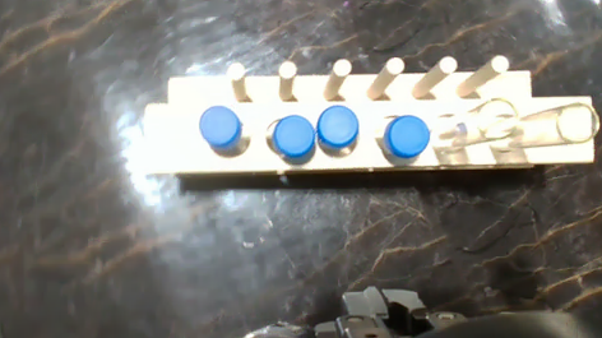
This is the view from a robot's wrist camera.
[request] Do you think the spot at (313, 138) or the spot at (102, 184) is closer to the camera?
[reply] Looks like the spot at (313, 138).
